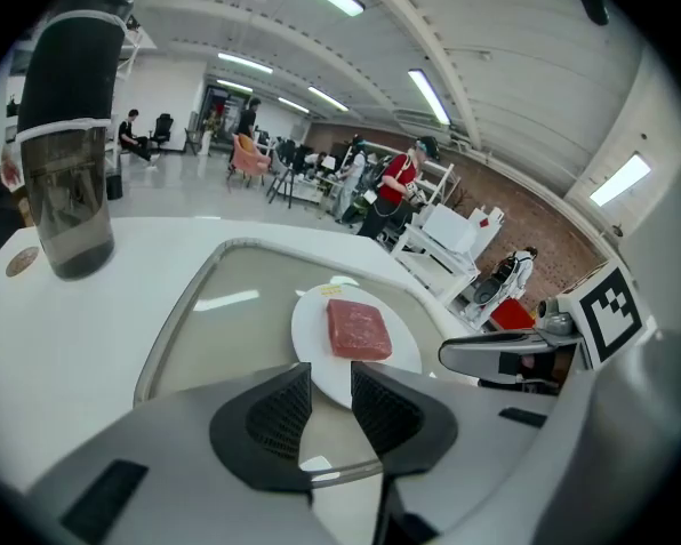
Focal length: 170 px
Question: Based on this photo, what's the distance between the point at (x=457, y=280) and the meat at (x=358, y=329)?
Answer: 1147 mm

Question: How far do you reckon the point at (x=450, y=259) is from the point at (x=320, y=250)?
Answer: 1049 mm

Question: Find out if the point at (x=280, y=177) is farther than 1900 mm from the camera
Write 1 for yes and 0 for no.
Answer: 1

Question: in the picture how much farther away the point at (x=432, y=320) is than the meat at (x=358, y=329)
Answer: 139 mm

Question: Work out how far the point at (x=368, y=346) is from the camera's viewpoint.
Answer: 149 mm

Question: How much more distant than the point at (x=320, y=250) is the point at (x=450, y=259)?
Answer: 719 mm

